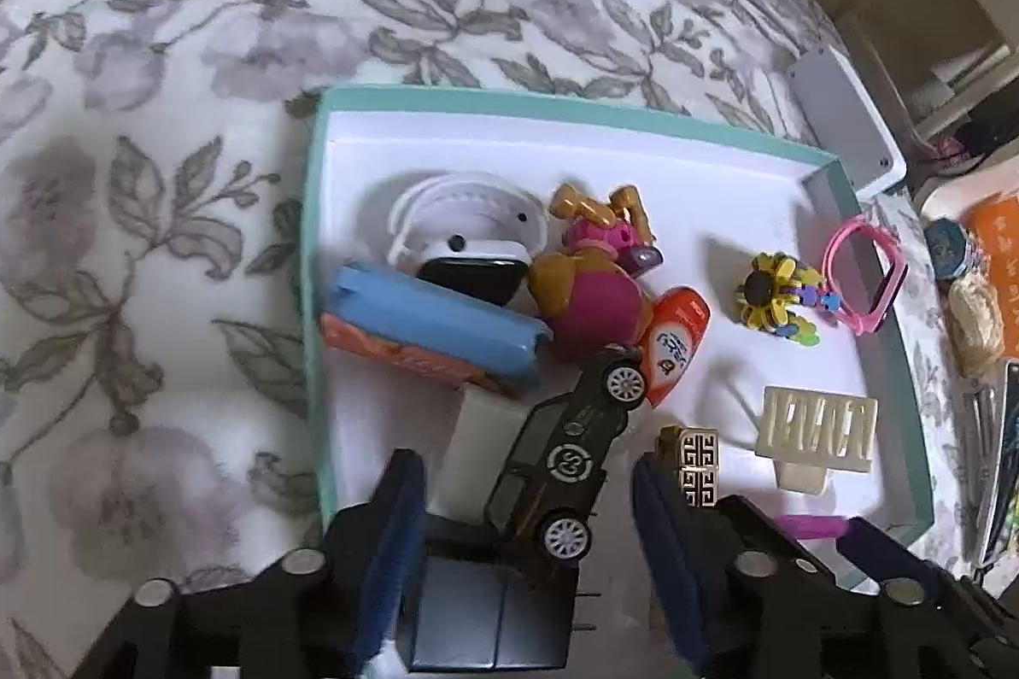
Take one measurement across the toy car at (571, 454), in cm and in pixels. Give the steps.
True size ≈ 2.3 cm
Endpoints: (518, 435), (602, 466)
Size in pixels = √((602 − 518)² + (466 − 435)²) = 90 px
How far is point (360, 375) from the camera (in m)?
0.17
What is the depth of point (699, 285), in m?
0.23
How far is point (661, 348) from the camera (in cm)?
19.0
